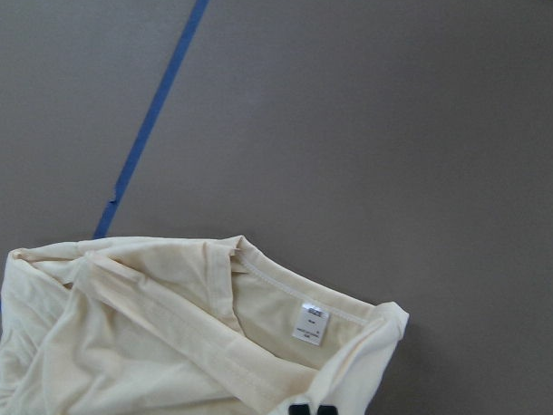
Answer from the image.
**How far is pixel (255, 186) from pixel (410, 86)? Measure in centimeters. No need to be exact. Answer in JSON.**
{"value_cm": 13}

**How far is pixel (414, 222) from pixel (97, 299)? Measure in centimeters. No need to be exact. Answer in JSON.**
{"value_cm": 25}

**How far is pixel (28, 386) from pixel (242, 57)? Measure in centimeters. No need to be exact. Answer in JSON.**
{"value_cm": 32}

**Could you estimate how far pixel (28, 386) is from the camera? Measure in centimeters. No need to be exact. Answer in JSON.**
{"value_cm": 34}

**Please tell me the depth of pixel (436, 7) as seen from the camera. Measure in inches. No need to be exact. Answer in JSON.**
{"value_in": 12}

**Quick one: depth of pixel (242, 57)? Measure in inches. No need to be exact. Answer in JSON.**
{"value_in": 13}

